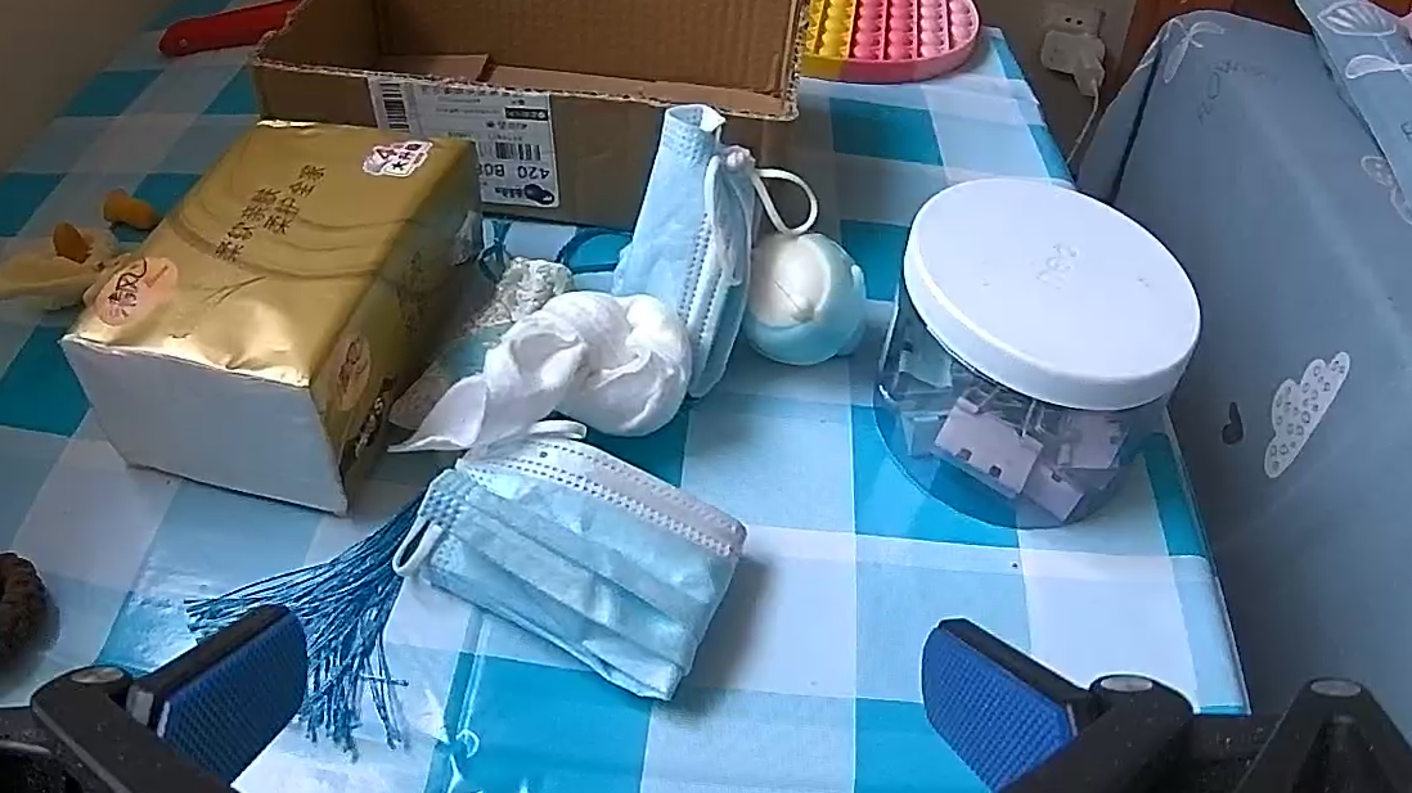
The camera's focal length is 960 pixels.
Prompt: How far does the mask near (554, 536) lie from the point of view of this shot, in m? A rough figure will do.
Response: 0.25m.

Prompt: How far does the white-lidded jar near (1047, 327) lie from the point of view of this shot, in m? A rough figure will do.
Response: 0.25m.

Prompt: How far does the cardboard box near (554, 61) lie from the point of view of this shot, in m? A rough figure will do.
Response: 0.47m.

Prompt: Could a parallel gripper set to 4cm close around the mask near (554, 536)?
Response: No

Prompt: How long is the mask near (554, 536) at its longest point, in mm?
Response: It's 81mm long.

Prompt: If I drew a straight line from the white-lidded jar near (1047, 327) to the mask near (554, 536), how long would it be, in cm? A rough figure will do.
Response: 15cm or so.

